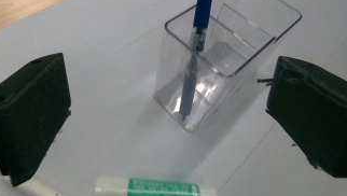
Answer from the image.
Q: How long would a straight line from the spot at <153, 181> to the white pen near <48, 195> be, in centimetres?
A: Estimated: 8.8 centimetres.
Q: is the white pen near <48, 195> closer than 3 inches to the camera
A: Nope
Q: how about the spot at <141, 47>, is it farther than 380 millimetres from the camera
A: Nope
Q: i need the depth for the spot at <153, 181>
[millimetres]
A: 192 millimetres or so.
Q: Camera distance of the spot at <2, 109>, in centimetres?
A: The spot at <2, 109> sits about 5.8 centimetres away.
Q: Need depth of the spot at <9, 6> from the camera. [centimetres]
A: Somewhere near 30.6 centimetres.
